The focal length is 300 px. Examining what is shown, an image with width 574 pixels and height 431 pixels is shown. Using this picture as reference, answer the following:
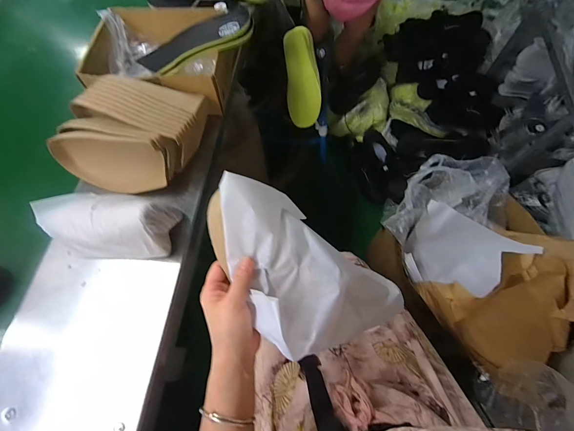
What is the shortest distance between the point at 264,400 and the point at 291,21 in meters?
1.458

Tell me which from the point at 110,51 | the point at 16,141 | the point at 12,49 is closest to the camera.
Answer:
the point at 110,51

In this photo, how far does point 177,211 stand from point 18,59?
85.7 cm

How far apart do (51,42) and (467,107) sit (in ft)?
4.917

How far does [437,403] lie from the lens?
0.435 m

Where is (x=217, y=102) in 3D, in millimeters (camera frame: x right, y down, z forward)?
(-139, -226, 600)

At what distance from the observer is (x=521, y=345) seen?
2.174ft

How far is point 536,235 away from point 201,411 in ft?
3.127

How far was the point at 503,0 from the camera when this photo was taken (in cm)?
107.7

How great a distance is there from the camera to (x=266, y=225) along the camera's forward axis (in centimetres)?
35.4

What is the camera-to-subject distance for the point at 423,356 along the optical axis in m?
0.500

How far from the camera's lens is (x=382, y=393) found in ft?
1.435

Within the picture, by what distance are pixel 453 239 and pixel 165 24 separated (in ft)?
2.917

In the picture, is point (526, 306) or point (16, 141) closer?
point (526, 306)

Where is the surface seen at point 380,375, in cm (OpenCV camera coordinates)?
(16.4, 27.9, 52.3)

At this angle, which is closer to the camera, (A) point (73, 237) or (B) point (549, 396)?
(A) point (73, 237)

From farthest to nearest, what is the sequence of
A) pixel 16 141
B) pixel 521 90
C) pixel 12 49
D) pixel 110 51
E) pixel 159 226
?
pixel 521 90 > pixel 16 141 > pixel 12 49 > pixel 110 51 > pixel 159 226

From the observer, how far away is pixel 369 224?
4.483 ft

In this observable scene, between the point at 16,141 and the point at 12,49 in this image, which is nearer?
the point at 12,49

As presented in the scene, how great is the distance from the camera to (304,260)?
376 millimetres

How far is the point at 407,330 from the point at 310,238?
320 mm

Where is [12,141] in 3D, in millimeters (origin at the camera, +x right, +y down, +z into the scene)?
(-950, -255, 1036)

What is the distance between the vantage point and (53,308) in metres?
0.484
